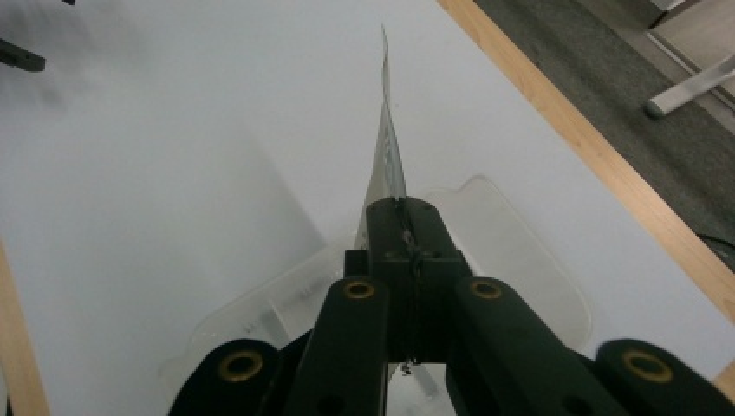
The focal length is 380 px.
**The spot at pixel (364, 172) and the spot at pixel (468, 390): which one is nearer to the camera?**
the spot at pixel (468, 390)

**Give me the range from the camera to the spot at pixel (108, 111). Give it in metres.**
0.367 meters

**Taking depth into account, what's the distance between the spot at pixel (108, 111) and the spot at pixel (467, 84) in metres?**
0.369 meters

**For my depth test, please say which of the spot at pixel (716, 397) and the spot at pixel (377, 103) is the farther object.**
the spot at pixel (377, 103)

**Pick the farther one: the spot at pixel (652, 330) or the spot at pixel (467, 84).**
the spot at pixel (467, 84)

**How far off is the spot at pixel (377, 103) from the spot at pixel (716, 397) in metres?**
0.371 meters

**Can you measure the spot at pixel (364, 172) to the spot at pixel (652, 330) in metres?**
0.292 meters

